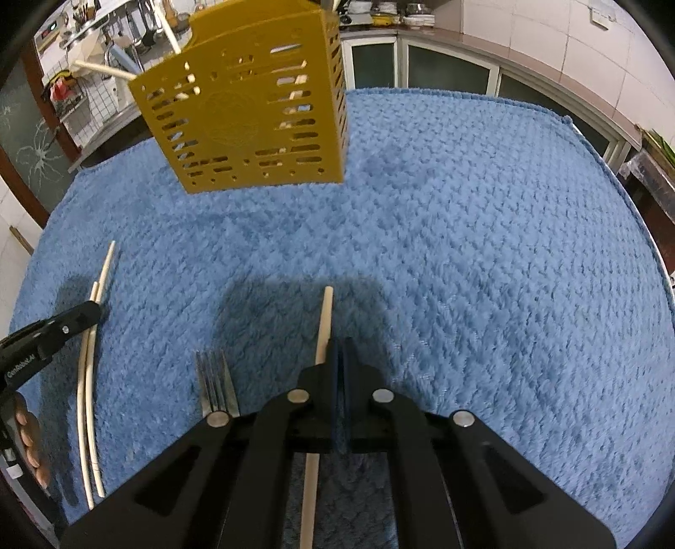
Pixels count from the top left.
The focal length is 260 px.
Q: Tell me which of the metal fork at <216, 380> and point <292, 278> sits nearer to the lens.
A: the metal fork at <216, 380>
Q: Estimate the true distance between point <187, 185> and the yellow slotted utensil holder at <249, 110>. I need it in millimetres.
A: ~105 millimeters
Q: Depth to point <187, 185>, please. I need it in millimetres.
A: ~202 millimeters
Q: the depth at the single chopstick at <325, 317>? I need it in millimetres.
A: ~133 millimeters
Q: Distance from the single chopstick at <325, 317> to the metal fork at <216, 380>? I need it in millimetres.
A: ~71 millimeters
